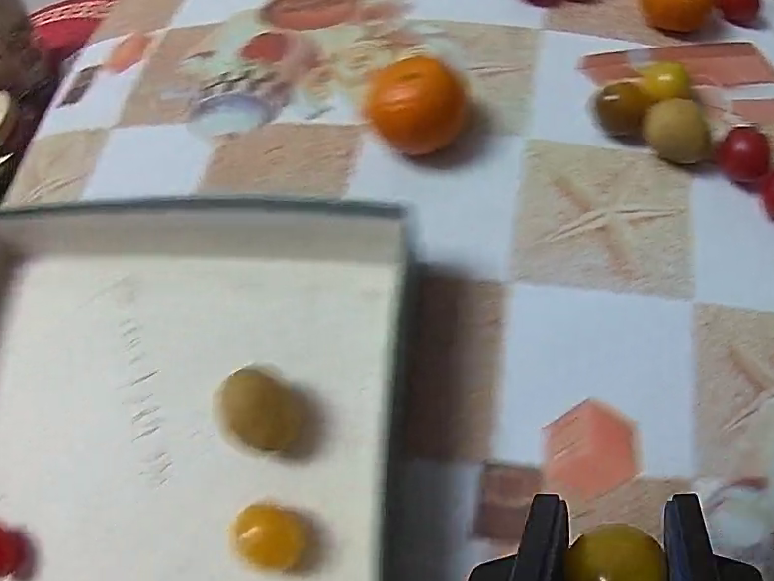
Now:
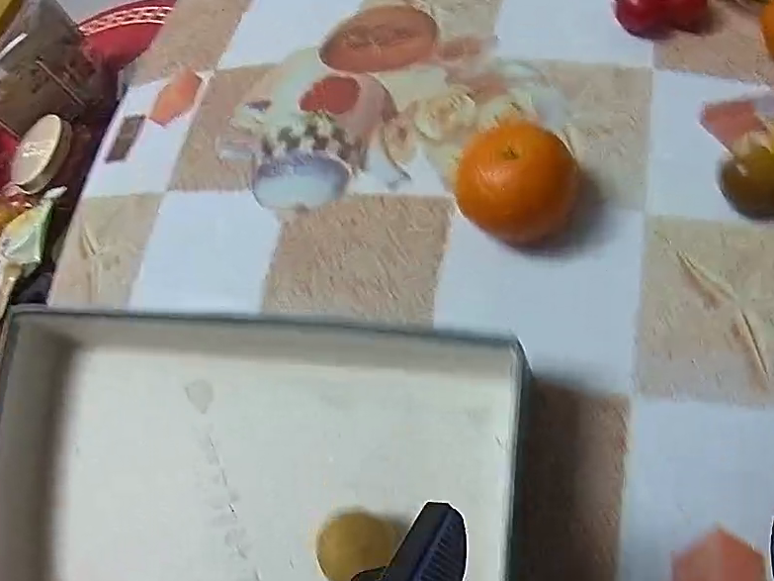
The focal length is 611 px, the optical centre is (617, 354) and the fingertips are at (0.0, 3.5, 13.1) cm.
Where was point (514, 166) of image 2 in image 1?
[412, 86]
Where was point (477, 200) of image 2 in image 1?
[380, 115]
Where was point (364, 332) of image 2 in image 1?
[274, 207]
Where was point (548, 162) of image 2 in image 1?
[441, 86]
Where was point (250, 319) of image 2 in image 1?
[177, 201]
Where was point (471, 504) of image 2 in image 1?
[359, 373]
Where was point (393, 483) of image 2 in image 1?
[291, 356]
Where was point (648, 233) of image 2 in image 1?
[529, 153]
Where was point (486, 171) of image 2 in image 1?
[389, 92]
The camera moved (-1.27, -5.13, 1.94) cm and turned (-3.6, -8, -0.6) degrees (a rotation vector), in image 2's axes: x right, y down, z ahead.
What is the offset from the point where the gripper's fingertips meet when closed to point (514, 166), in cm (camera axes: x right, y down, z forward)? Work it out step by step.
Same point in image 1: (412, 86)
Lens distortion: too large to triangulate
Depth ≈ 17.5 cm
Right of the camera ≈ -3.1 cm
Down from the camera ≈ -5.6 cm
Offset = (right, down, depth) - fingertips = (-3.1, -5.6, 17.5) - (0.0, 3.5, 13.1) = (-3.1, -9.1, 4.4) cm
Would closing now pinch that exact spot? no
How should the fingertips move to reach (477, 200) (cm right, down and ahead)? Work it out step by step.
Same point in image 1: (380, 115)
Lens distortion: too large to triangulate
Depth ≈ 17.8 cm
Right of the camera ≈ -4.2 cm
Down from the camera ≈ -4.7 cm
Offset = (right, down, depth) - fingertips = (-4.2, -4.7, 17.8) - (0.0, 3.5, 13.1) = (-4.2, -8.2, 4.7) cm
Would closing now pinch that exact spot? no
